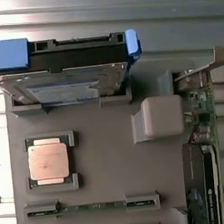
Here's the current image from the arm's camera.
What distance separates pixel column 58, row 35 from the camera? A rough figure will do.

16in

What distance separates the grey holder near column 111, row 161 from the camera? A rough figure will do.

14in

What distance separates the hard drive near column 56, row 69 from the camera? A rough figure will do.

9in

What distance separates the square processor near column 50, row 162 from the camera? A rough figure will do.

14in

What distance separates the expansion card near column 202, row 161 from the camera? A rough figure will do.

12in

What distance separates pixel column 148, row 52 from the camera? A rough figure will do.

16in

